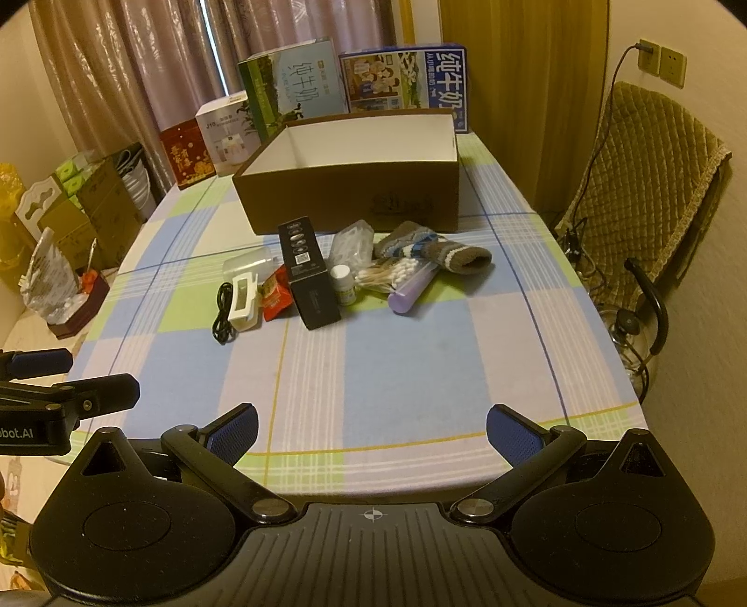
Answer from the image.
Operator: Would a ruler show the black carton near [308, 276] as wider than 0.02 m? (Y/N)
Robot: Y
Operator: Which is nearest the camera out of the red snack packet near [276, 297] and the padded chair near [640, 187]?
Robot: the red snack packet
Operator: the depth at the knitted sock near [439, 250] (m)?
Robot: 0.399 m
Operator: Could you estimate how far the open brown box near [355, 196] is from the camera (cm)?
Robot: 47.4 cm
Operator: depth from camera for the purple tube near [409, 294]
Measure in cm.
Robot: 38.5 cm
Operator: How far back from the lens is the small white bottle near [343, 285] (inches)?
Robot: 16.0 in
